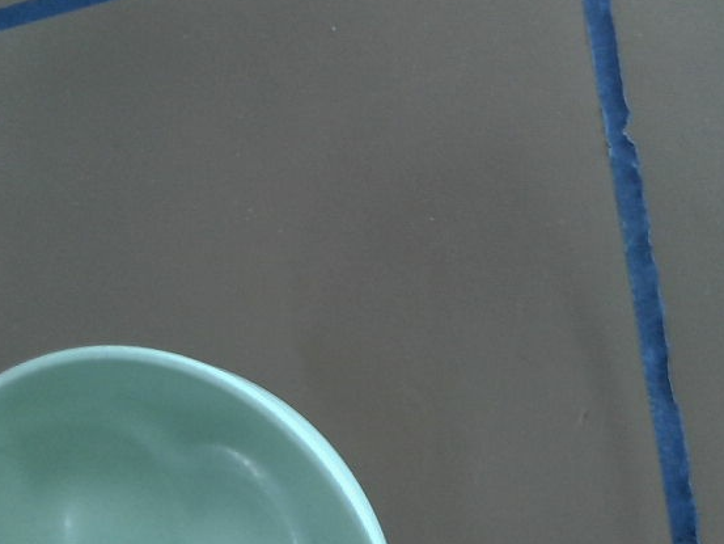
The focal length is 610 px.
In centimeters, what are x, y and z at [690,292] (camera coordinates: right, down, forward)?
(11.9, 0.8, 22.4)

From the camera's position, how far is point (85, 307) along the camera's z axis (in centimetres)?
26.1

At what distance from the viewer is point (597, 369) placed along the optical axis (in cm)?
22.8

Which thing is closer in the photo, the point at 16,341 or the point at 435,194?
the point at 435,194

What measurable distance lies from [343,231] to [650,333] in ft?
0.40

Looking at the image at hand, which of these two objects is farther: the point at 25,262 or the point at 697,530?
the point at 25,262

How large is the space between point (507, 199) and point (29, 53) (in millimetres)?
218

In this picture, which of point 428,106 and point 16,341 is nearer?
point 428,106

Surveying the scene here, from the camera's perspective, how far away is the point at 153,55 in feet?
0.84

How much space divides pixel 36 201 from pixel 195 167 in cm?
7.7

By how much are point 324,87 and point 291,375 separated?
118 mm

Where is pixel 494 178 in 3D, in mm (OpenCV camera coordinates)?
(51, -36, 235)

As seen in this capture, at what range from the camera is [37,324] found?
264 mm

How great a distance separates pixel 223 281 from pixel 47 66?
12.6cm

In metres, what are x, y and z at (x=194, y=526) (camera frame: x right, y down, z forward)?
(-0.055, 0.083, 0.194)

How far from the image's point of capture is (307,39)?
0.25 meters

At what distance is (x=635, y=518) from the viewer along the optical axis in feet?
0.74

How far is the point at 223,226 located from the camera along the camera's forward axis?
0.826 feet

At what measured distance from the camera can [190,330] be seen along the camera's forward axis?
0.25 meters

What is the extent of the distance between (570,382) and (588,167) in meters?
0.08

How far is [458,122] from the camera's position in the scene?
23.7cm
